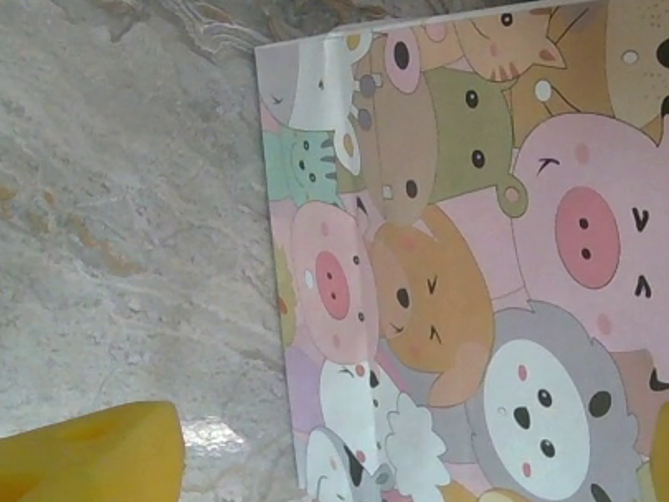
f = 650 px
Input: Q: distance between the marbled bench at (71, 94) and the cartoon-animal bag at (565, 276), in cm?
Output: 18.4 cm
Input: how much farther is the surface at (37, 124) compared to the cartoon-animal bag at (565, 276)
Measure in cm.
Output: 6.1 cm
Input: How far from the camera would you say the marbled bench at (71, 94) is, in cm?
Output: 24.2 cm
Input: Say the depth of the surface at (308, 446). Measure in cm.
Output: 31.0 cm
